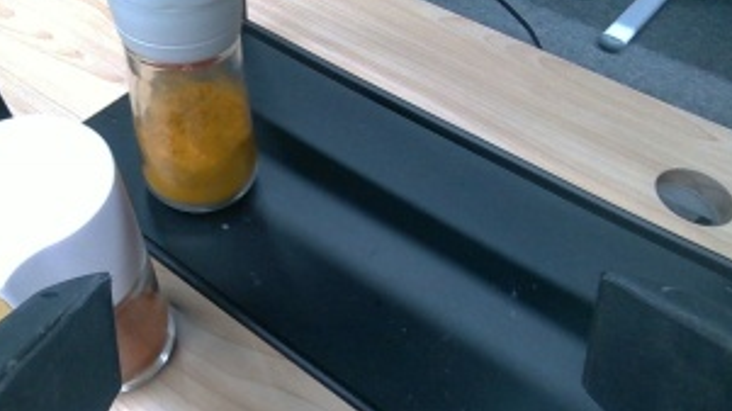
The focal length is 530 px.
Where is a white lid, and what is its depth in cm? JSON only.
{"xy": [176, 1], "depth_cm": 20.1}
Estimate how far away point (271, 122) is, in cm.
35.4
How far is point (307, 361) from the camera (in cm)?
25.9
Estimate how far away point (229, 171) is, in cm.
28.4
